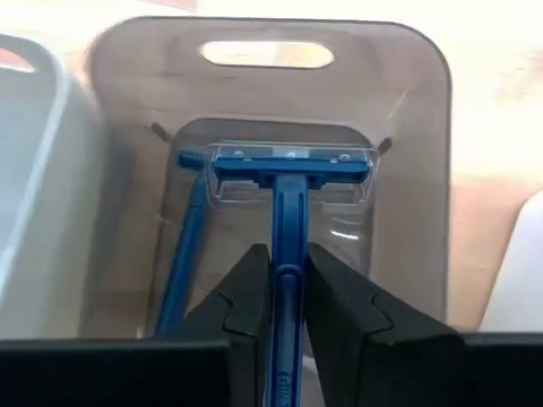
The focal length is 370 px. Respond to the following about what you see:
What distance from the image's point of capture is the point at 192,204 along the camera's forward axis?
19.9 cm

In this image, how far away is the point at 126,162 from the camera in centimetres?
20.2

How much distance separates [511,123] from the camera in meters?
0.210

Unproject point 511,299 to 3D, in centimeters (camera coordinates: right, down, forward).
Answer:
(12.0, 4.8, 18.8)

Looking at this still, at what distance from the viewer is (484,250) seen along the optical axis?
199 millimetres

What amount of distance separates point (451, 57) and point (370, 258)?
0.425 feet

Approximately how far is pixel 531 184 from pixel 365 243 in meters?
0.095

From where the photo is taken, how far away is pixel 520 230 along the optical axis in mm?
193

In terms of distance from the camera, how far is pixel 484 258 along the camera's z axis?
0.652 ft

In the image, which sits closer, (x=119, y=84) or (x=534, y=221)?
(x=119, y=84)

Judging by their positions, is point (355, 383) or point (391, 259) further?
point (391, 259)

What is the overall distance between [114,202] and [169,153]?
4.2cm

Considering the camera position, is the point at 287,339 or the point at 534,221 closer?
the point at 287,339

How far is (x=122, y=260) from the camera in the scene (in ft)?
0.692

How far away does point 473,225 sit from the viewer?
202 millimetres

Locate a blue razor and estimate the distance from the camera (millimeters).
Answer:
(287, 182), 100 millimeters

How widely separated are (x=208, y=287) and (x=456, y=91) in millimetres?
182

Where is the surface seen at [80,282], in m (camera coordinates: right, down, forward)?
(-0.099, 0.041, 0.187)
